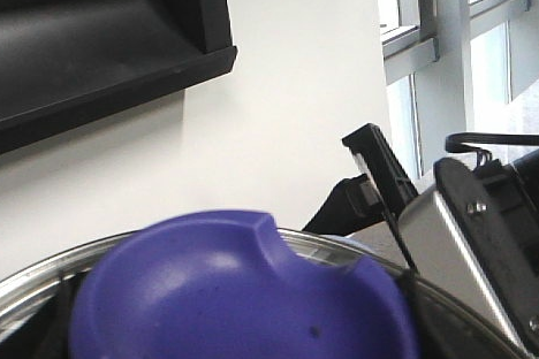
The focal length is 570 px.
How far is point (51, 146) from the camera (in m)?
0.455
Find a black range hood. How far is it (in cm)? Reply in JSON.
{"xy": [31, 21], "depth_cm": 40.9}
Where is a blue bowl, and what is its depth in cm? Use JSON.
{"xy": [218, 343], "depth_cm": 9.2}
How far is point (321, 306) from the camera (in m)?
0.095
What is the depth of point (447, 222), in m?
0.214
